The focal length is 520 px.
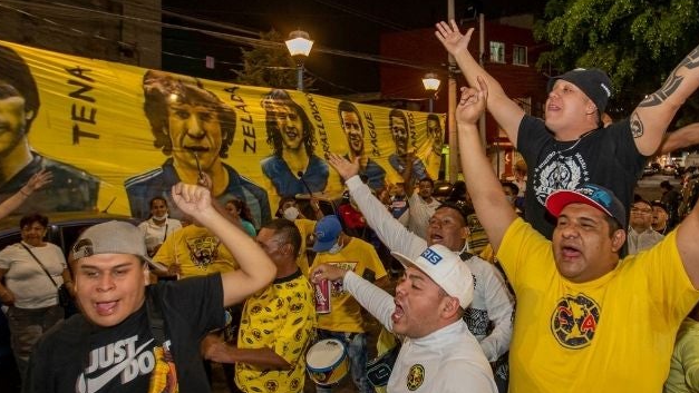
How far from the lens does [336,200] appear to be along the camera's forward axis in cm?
1177

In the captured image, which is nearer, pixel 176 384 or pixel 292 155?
pixel 176 384

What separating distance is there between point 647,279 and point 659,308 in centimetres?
12

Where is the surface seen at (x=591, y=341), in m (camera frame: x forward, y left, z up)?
(2.03, -1.00, -0.60)

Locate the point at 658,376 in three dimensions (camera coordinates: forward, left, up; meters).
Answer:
(2.01, -1.28, -0.75)

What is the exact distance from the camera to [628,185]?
247 cm

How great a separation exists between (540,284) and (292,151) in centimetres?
1005

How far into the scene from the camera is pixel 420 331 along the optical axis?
2302 millimetres

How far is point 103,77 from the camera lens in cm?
903

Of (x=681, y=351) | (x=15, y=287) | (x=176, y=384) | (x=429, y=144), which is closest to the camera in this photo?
(x=176, y=384)

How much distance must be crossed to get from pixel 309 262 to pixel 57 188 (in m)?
4.06

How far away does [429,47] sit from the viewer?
120 ft

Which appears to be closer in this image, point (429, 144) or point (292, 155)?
point (292, 155)

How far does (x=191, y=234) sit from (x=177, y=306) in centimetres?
407

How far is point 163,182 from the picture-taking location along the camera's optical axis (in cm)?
953

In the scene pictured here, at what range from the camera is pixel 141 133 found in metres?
9.30

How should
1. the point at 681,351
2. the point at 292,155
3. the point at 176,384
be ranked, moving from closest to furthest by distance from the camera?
the point at 176,384 → the point at 681,351 → the point at 292,155

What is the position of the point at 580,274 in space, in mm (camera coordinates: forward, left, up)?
(2091, -982, -331)

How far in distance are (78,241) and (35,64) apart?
279 inches

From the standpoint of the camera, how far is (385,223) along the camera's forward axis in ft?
11.1

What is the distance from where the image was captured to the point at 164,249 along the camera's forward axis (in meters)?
6.42

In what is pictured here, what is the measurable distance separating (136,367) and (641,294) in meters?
2.17

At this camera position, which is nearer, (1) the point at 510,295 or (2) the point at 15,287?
(1) the point at 510,295
